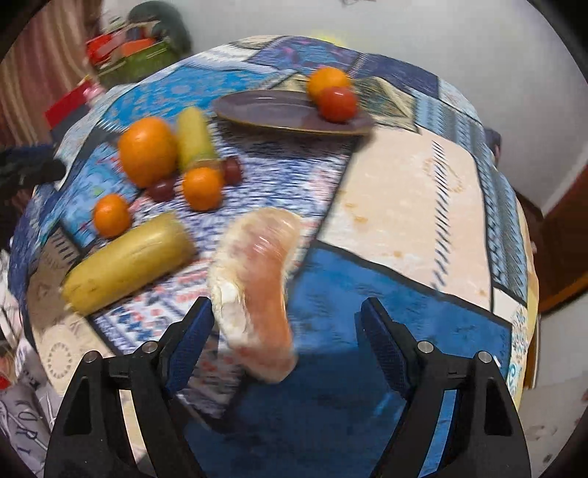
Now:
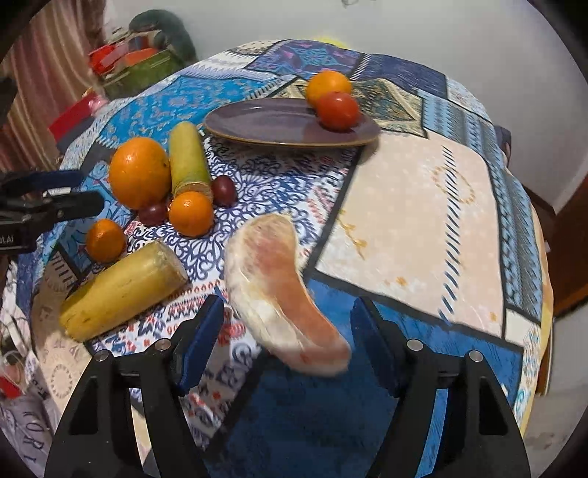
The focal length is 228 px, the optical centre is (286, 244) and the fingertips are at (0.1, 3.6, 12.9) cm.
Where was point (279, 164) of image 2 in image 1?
[283, 148]
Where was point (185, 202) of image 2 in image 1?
[197, 177]
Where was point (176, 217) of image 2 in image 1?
[188, 191]
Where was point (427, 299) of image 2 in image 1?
[421, 271]
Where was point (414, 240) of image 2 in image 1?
[408, 220]
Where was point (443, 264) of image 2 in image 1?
[434, 243]
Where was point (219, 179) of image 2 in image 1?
[227, 159]
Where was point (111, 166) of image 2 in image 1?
[120, 145]
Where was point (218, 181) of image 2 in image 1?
[227, 160]
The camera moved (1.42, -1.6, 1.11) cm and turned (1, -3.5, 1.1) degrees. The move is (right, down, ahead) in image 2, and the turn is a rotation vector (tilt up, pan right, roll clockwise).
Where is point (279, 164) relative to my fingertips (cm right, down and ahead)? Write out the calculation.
Same point in image 1: (283, 148)
Lens distortion: small
With the camera's turn undone = (283, 148) rotated by (-1, 3.5, -1.1) degrees = (295, 153)
Disparity in x = 295 - 279 = 16 px
Pixels from centre = 295 - 286 = 9 px
Depth = (focal length · move right - pixels from centre · move ahead) / disparity = (228 · 1.42 - 9 · 1.11) / 16 = (323.76 - 9.99) / 16 = 313.77 / 16 = 19.6 cm
Right of the camera ≈ -0.6 cm
Down from the camera ≈ -7.2 cm
From the fingertips = (right, down, depth) - fingertips = (-0.6, -7.2, 19.6) - (0.1, 3.6, 12.9) = (-0.7, -10.8, 6.7) cm
Between the fingers? no
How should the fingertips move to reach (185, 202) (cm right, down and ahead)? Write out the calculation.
Same point in image 1: (197, 177)
Lens distortion: small
With the camera's turn undone = (197, 177) rotated by (-1, 3.5, -1.1) degrees = (212, 184)
Disparity in x = 212 - 185 = 27 px
Pixels from centre = 212 - 286 = -74 px
Depth = (focal length · move right - pixels from centre · move ahead) / disparity = (228 · 1.42 - (-74) · 1.11) / 27 = (323.76 - (-82.14)) / 27 = 405.9 / 27 = 15.0 cm
Right of the camera ≈ -7.2 cm
Down from the camera ≈ -3.0 cm
From the fingertips = (right, down, depth) - fingertips = (-7.2, -3.0, 15.0) - (0.1, 3.6, 12.9) = (-7.3, -6.6, 2.1) cm
Between the fingers? no
